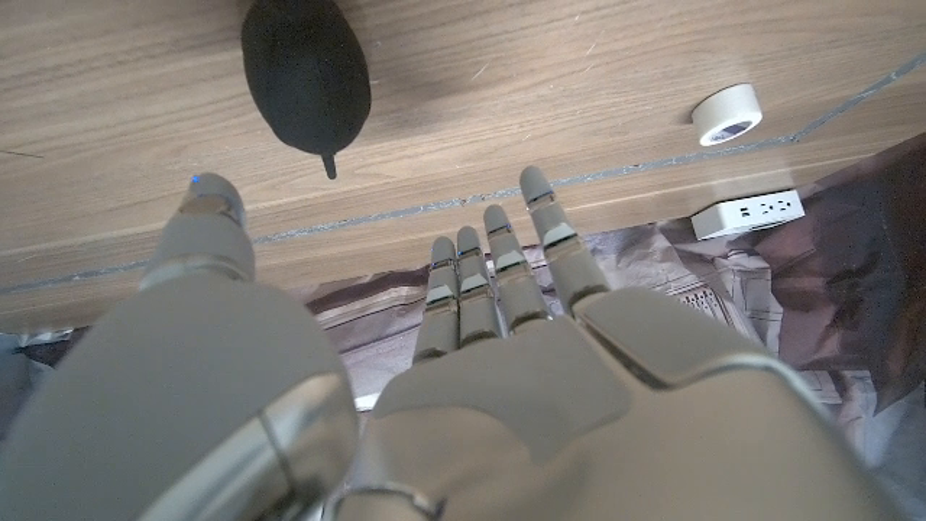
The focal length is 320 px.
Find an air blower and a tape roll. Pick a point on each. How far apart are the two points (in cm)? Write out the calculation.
Air blower: pixel (306, 80), depth: about 12.9 cm
Tape roll: pixel (727, 115), depth: about 25.2 cm
Gap across the image: about 27.4 cm
Depth gap = 25.2 - 12.9 = 12.3 cm
Distance = sqrt(gap across the image^2 + depth gap^2) = sqrt(27.4^2 + 12.3^2) = 30.0 cm
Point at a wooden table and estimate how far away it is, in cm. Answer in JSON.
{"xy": [579, 87], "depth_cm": 22.4}
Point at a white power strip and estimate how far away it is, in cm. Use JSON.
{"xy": [744, 213], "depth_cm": 55.0}
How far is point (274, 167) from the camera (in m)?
0.253
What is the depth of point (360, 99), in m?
0.150
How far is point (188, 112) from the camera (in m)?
0.190
